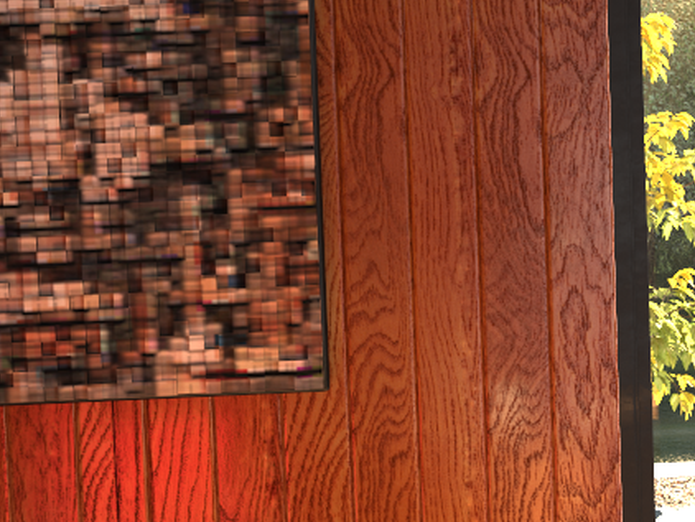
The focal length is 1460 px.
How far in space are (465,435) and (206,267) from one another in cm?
54

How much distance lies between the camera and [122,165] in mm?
2443

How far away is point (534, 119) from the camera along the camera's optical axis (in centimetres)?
254

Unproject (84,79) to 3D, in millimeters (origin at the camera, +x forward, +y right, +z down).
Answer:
(2429, -437, -301)

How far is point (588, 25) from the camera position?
2.54 meters

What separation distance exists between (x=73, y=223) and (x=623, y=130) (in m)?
0.98

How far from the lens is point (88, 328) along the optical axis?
2.46 m

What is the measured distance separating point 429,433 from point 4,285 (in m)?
0.77

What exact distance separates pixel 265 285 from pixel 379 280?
208 mm

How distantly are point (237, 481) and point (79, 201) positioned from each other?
0.56 m

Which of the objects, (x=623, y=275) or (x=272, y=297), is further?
(x=623, y=275)

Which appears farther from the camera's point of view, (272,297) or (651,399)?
(651,399)

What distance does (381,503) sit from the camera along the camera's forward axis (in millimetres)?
2560

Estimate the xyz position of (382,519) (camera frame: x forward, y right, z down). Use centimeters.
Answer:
(256, 6, 45)

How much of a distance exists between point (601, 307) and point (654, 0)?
0.56m

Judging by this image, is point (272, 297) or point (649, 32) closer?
point (272, 297)

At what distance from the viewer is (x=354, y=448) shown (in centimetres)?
255

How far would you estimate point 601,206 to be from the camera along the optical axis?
2556mm

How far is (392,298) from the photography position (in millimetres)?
2543

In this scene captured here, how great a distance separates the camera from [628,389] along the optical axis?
2637mm

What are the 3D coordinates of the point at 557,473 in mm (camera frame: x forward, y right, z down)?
(2574, 370, 374)
